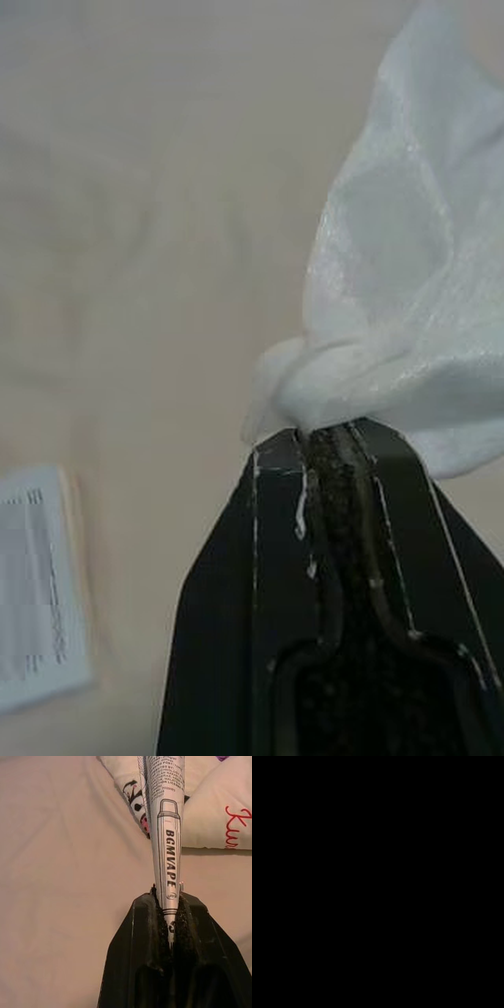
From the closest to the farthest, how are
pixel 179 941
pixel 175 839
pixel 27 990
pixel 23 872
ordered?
1. pixel 179 941
2. pixel 175 839
3. pixel 27 990
4. pixel 23 872

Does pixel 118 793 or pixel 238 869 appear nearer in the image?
pixel 238 869

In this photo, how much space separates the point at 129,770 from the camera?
0.556 meters

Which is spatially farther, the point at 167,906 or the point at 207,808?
the point at 207,808

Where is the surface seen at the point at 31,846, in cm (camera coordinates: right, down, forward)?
(-23.1, -8.9, 53.8)

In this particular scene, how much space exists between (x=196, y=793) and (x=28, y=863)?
0.400m

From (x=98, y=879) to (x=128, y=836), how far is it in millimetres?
126

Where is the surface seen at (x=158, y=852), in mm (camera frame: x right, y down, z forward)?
(13, -12, 87)

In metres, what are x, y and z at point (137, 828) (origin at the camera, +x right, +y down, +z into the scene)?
(0.027, -0.126, 0.501)

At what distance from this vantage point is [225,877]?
0.396m

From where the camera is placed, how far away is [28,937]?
0.409 m

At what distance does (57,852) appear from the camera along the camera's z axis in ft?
1.676

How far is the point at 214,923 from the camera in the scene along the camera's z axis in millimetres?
69

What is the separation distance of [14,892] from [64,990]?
238 millimetres

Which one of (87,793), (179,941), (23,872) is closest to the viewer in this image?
(179,941)

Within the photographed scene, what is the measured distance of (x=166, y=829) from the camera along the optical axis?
9.1cm

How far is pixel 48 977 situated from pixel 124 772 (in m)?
0.506

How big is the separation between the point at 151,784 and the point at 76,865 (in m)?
0.394

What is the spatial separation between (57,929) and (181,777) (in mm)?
366

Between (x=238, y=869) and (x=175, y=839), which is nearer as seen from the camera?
(x=175, y=839)

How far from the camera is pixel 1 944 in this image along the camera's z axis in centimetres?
41.2

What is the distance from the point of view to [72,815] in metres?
0.571

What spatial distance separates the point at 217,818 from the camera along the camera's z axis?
0.372m
